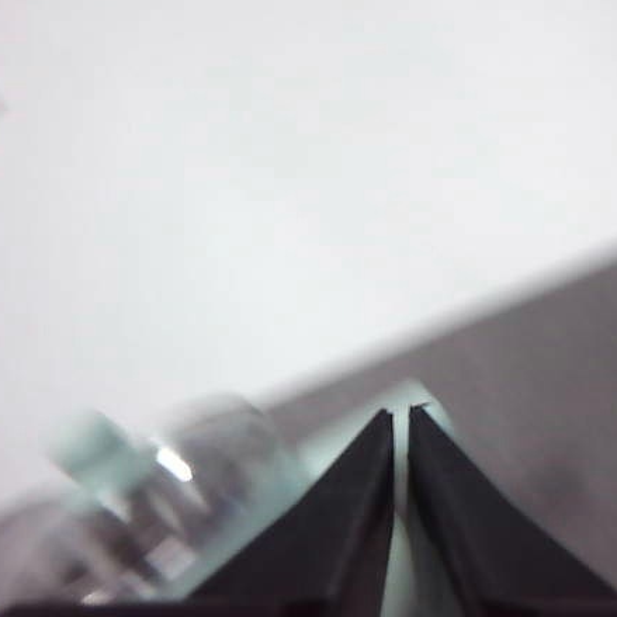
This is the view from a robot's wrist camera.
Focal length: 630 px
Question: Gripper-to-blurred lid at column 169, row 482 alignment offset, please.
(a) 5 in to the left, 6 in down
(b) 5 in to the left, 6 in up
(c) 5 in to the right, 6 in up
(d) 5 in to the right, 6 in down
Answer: (a)

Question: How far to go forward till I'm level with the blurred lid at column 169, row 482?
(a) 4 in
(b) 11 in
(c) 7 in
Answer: (c)

